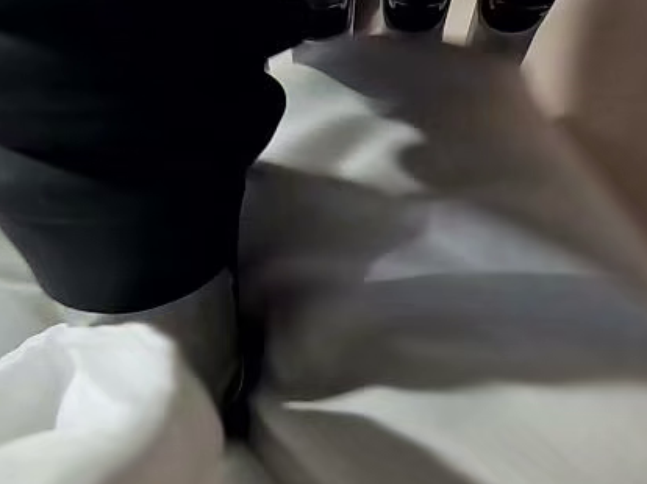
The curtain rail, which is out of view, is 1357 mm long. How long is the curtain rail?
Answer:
The curtain rail is 1357 mm long.
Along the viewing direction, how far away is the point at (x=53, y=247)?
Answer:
~7 cm.
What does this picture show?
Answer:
It is a blurry close-up of rumpled pale fabric with a large dark object on the left and shiny black tips along the top edge.
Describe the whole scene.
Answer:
Pale, creased cloth fills much of the view, with deep shadows falling across it. A large black shape covers the upper left, and a bright white crumpled piece sits in the lower left corner. Several glossy black rounded tips poke in at the top.
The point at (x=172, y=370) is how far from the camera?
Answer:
~7 cm.
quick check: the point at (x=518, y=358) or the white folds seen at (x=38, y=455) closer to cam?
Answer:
The white folds seen at (x=38, y=455).
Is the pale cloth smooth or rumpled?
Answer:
It is rumpled.
